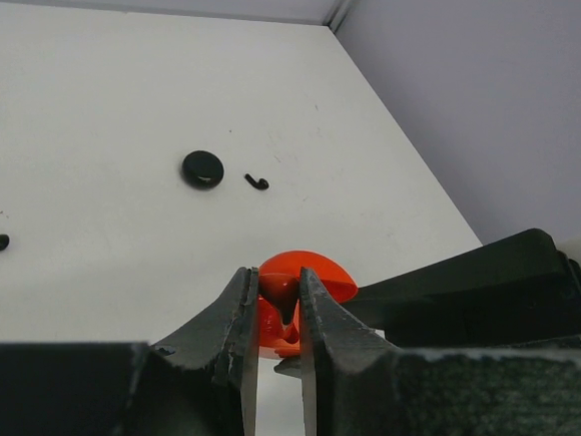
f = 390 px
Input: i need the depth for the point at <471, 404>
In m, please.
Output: roughly 0.031 m
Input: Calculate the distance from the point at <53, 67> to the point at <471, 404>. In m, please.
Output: roughly 0.550 m
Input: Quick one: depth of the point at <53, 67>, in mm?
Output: roughly 455 mm
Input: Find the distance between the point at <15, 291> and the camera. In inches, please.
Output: roughly 12.6 in
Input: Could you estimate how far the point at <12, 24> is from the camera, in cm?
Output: roughly 46.1 cm
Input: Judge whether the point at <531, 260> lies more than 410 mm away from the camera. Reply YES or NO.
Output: NO
